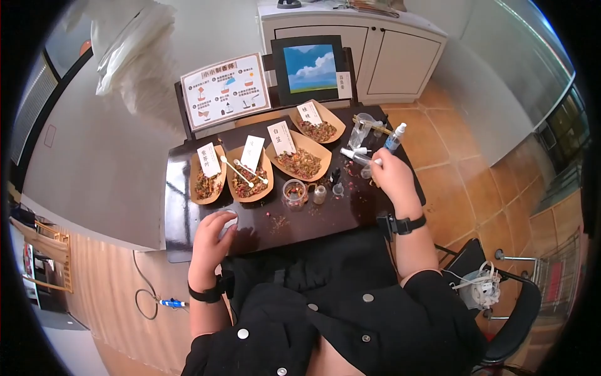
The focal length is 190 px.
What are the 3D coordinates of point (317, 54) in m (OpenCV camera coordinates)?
(0.056, -0.465, 0.548)

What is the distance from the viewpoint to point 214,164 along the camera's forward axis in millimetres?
533

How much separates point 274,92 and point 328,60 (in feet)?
0.743

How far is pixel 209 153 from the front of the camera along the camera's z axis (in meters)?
0.533

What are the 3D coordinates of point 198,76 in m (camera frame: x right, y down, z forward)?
(-0.361, -0.393, 0.517)

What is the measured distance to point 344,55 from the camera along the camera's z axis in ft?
1.836

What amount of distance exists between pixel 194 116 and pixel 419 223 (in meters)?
0.751

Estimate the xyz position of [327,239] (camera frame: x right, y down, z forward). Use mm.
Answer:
(72, 143, 526)

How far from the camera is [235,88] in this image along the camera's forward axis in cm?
56.9

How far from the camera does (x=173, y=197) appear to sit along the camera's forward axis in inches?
72.83

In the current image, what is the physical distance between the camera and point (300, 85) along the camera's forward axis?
59.2cm

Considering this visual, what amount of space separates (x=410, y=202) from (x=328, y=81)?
1.621 ft

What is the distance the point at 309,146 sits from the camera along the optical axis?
54.5 cm

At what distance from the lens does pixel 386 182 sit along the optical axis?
37.6 centimetres

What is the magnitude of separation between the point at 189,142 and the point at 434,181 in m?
1.609

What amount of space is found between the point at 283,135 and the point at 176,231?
1920mm

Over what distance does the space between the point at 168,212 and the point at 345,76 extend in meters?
2.155

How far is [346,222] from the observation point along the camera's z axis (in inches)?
19.17
